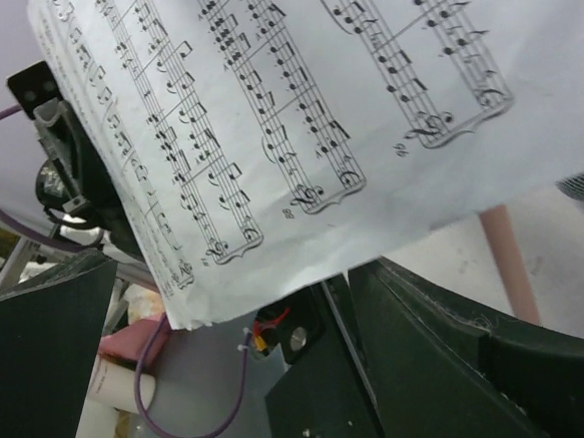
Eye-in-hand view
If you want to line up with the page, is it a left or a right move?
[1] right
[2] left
[1] right
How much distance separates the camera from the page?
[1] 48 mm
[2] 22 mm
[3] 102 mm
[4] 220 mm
[3] 102 mm
